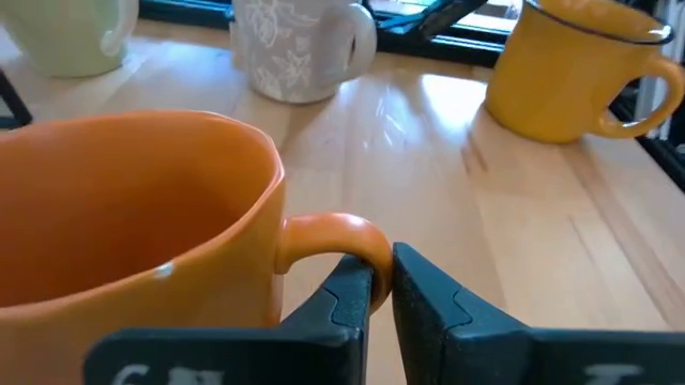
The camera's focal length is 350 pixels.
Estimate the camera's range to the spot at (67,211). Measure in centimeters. 11.2 cm
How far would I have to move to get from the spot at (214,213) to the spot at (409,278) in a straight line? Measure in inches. 3.1 in
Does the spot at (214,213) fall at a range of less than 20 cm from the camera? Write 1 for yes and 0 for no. 1
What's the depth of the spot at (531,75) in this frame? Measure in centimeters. 28.2 cm
